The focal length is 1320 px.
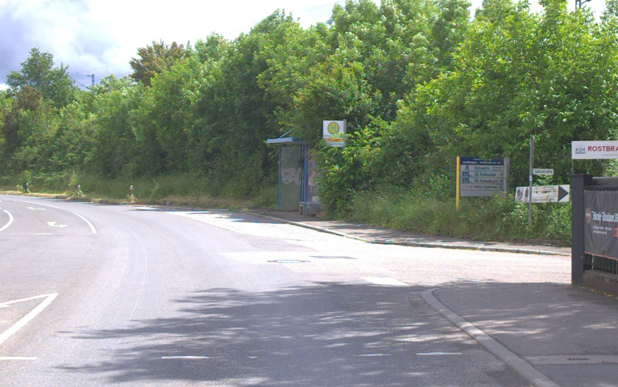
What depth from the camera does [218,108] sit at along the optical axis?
63.3m

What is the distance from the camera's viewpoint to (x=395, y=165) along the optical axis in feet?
143

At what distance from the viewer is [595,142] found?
33.5 m

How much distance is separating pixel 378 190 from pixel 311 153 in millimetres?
7808

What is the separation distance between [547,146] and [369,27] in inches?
617

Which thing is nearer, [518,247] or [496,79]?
[518,247]

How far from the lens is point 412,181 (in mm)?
42730

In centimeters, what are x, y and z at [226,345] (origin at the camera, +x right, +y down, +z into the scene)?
(-73, 134, 1172)

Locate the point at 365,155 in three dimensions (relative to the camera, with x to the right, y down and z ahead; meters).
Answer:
(1.91, -1.27, 45.01)

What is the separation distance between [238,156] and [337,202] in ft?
79.4

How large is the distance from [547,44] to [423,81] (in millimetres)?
10959

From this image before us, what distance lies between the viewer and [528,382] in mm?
9608

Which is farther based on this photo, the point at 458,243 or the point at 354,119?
the point at 354,119

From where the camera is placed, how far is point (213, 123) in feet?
236

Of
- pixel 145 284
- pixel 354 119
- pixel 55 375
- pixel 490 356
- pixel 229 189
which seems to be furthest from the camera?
pixel 229 189

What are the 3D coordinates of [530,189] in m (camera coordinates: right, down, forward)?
(5.81, -0.12, 34.76)

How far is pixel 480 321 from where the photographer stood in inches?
524

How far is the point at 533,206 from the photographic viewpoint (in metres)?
33.9

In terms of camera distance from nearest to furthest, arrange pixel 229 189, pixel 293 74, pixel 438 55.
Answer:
pixel 438 55 < pixel 293 74 < pixel 229 189

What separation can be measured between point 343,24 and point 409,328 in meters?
40.6

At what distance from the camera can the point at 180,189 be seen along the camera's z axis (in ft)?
245

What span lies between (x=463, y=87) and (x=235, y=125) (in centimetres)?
2702

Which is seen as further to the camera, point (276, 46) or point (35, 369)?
point (276, 46)
